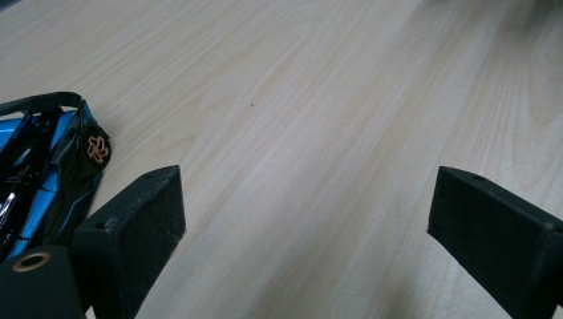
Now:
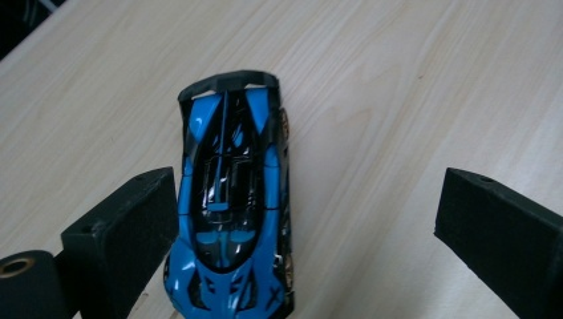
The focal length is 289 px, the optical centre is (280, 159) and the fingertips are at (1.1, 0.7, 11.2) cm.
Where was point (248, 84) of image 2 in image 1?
[61, 106]
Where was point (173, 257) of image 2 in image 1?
out of view
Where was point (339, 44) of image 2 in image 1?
[187, 76]
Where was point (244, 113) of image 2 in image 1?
[46, 135]
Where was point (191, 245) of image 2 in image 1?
out of view
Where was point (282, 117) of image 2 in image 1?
[90, 141]
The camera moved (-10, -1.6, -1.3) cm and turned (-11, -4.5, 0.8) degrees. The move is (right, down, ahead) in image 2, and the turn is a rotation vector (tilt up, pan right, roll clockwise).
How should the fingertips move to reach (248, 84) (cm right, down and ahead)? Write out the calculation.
Same point in image 1: (61, 106)
Lens distortion: small
With the camera's turn undone = (61, 106) rotated by (11, 4.5, -0.8) degrees = (83, 54)
Shift in x = 83 - 248 = -165 px
Pixels from centre = 83 - 280 = -197 px
Depth = (focal length × move right - pixels from centre × move ahead) / shift = (289 × (-10) - (-197) × (-1.3)) / (-165) = (-2890 - 256.1) / (-165) = -3146.1 / (-165) = 19.1 cm
Right of the camera = (x - centre x) × depth / focal length = (248 - 280) × 19.1 / 289 = -2.1 cm
Down from the camera = (y - centre y) × depth / focal length = (84 - 159) × 19.1 / 289 = -5.0 cm
From the fingertips = (right, down, depth) - fingertips = (-2.1, -5.0, 19.1) - (1.1, 0.7, 11.2) = (-3.2, -5.7, 7.9) cm
Between the fingers? no
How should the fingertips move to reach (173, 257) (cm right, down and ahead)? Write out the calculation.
Same point in image 1: out of view, so can't triangulate
Estimated depth ≈ 15.2 cm
Right of the camera = (x - centre x) × depth / focal length = (173 - 280) × 15.2 / 289 = -5.6 cm
Down from the camera = (y - centre y) × depth / focal length = (257 - 159) × 15.2 / 289 = 5.2 cm
From the fingertips = (right, down, depth) - fingertips = (-5.6, 5.2, 15.2) - (1.1, 0.7, 11.2) = (-6.7, 4.5, 4.0) cm
Between the fingers? no
